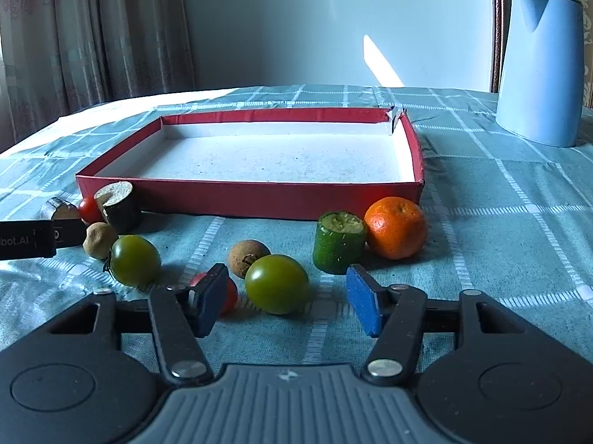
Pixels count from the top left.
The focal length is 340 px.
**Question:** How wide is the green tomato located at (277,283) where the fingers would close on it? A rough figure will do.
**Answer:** 32mm

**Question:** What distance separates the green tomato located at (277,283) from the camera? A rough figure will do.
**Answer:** 163mm

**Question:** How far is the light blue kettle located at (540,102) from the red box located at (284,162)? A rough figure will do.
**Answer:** 362mm

